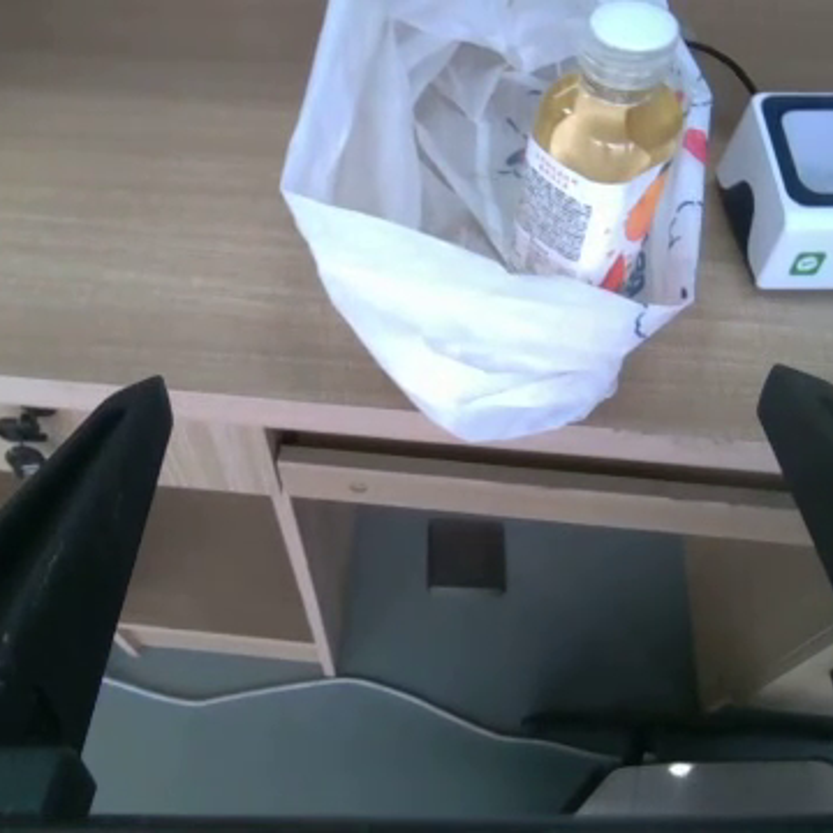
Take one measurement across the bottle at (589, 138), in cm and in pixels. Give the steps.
Actual size ≈ 6.2 cm
Edges: (535, 124), (667, 159)
Apparent size = √((667 − 535)² + (159 − 124)²) = 137 px
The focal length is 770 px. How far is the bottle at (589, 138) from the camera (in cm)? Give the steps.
Distance = focal length × actual size / apparent size = 770 × 6.2 / 137 = 34.8 cm
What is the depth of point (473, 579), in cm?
111.6
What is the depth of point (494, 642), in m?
1.075
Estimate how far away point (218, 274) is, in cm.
47.6
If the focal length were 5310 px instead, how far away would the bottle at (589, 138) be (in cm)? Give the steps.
Distance = focal length × actual size / apparent size = 5310 × 6.2 / 137 = 240.3 cm
